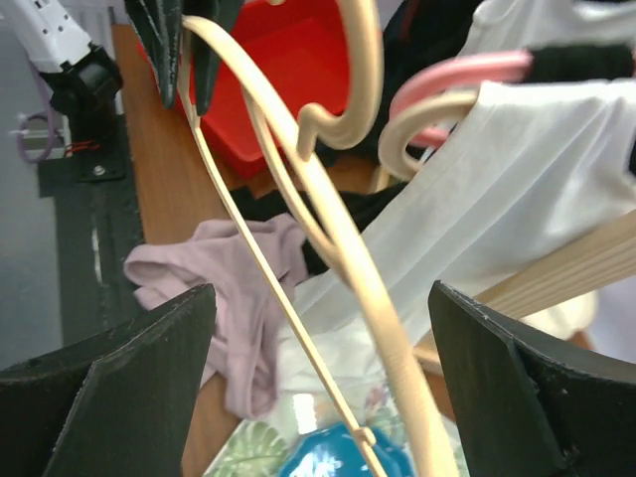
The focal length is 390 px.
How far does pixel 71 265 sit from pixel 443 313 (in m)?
0.552

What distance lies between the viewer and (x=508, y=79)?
20.3 cm

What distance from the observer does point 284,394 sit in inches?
20.69

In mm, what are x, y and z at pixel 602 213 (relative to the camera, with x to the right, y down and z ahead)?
(202, -23, 282)

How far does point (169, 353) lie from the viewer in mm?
106

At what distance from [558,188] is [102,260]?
0.549m

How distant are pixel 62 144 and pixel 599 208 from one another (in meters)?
0.694

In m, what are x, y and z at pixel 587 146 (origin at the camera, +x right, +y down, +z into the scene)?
(0.145, -0.054, 0.215)

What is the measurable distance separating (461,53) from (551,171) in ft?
1.204

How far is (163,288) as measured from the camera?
526 mm

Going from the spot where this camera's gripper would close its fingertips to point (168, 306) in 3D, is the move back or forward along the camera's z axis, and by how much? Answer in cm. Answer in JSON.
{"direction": "back", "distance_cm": 3.3}

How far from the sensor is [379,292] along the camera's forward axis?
14.8 cm

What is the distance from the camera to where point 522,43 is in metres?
0.499

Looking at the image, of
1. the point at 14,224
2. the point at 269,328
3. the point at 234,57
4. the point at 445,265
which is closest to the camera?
the point at 234,57

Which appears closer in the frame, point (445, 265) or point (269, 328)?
point (445, 265)

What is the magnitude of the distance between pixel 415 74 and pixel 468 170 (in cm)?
51.4

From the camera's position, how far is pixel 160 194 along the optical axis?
1.995ft

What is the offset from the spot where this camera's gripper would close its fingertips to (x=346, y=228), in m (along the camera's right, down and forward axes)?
(0.009, -0.024, 0.005)

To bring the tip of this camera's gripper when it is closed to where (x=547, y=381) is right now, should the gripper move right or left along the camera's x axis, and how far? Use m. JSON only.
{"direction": "right", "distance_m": 0.042}

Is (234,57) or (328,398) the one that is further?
(328,398)

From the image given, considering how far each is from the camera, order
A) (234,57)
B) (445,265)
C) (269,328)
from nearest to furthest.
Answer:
(234,57)
(445,265)
(269,328)

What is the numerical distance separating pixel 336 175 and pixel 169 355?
0.627 m

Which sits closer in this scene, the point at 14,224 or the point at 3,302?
the point at 3,302

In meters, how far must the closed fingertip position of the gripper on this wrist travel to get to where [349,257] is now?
0.017

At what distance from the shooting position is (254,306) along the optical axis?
480mm

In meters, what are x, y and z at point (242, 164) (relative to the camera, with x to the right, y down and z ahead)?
(-0.127, -0.123, 0.601)

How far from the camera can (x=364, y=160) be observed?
0.742 m
